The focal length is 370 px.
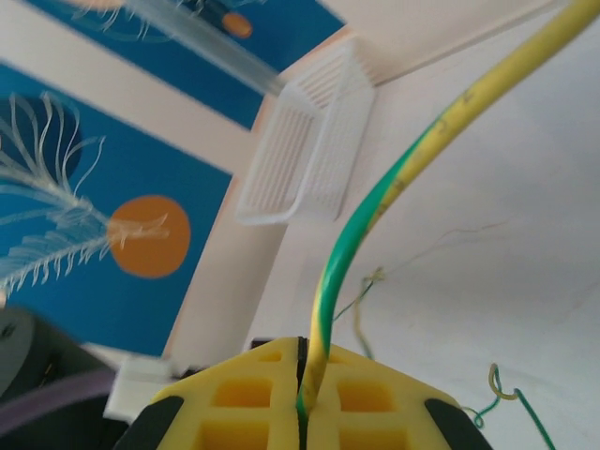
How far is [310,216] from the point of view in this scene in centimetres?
59.9

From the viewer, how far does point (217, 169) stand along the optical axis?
795mm

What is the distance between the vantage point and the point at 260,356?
79 mm

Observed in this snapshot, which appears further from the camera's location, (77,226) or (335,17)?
(77,226)

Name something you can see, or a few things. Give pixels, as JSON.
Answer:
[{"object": "striped cable", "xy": [375, 202]}]

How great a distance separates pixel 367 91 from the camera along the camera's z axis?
66.5 centimetres

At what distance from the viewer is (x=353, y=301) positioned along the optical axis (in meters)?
0.53

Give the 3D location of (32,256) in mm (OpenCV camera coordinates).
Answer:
(-457, 54, 627)

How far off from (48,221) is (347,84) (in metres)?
0.57

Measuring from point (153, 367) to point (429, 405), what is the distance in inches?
3.31

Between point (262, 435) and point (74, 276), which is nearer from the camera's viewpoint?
point (262, 435)

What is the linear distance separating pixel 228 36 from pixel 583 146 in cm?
66.5

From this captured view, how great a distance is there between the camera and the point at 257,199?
783 mm

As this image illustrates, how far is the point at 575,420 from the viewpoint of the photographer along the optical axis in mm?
276

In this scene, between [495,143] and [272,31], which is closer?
[495,143]

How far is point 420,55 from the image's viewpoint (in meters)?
0.62

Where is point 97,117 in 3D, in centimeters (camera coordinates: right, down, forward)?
(-37.2, -19.9, 67.7)

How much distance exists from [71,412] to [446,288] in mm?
372
